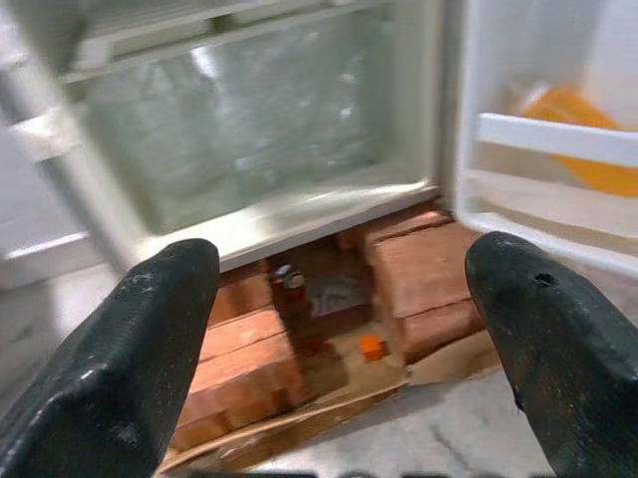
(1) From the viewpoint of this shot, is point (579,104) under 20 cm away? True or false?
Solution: false
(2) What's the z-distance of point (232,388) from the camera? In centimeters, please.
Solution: 54.4 cm
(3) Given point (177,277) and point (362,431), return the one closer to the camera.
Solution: point (177,277)
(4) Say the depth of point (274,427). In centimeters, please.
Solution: 57.8 cm
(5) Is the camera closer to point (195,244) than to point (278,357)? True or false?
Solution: true
